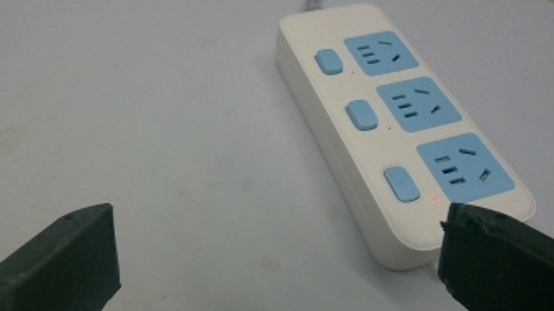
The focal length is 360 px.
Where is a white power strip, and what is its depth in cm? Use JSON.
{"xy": [415, 161], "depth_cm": 16.7}
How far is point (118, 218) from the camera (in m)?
0.182
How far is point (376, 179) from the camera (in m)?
0.162
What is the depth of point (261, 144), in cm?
20.8
